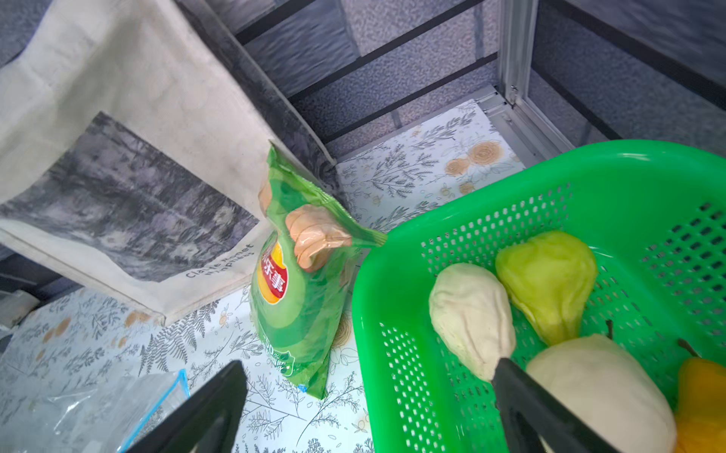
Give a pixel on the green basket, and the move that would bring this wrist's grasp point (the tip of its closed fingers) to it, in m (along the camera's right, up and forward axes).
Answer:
(393, 282), offset (0.024, 0.004, 0.137)

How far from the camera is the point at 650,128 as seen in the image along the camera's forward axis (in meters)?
0.243

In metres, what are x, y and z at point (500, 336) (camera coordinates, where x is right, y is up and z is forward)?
(0.099, -0.075, 0.188)

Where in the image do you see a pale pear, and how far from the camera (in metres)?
(471, 317), 0.199 metres

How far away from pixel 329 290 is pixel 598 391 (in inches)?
7.48

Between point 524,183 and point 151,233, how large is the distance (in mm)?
365

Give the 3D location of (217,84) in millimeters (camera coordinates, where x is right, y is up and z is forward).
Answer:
(-134, 120, 227)

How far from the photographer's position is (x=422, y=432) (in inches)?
7.29

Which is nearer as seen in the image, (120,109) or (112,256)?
(120,109)

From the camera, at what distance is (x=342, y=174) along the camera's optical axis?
0.435 m

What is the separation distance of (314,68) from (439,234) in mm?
306

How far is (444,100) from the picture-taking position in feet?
1.470

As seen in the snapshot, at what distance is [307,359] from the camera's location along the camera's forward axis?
0.255 metres

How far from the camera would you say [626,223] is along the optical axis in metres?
0.215

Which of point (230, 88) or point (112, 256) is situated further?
point (112, 256)

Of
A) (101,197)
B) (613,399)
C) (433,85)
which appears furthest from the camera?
(433,85)

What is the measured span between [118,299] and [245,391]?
42.3 centimetres

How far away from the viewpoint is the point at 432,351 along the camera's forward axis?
0.253m

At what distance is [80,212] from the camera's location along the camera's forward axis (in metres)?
0.220
